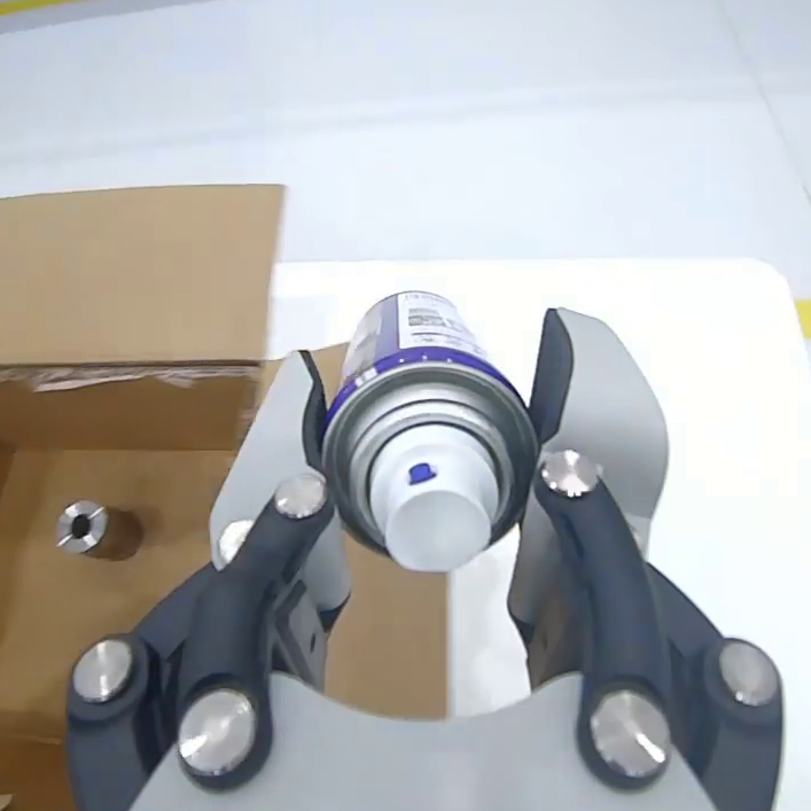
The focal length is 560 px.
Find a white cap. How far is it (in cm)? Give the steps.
Location: (434, 480)
Edge pixels: (434, 425), (434, 570)
Apparent span = 570 - 425 = 145 px
Actual span: about 2.3 cm
Depth = focal length * actual span / apparent span = 560 * 2.3 / 145 = 8.9 cm
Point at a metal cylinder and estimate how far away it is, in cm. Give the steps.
Location: (92, 530)
Edge pixels: (58, 522), (141, 539)
Apparent span = sqrt((141 - 58)^2 + (539 - 522)^2) = 85 px
Actual span: about 5.7 cm
Depth = focal length * actual span / apparent span = 560 * 5.7 / 85 = 37.6 cm
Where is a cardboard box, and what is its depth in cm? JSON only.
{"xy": [40, 353], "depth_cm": 32.1}
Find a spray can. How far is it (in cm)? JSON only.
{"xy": [428, 433], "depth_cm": 9.8}
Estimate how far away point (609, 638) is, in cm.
6.5
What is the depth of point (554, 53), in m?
1.58
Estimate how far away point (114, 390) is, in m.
0.33
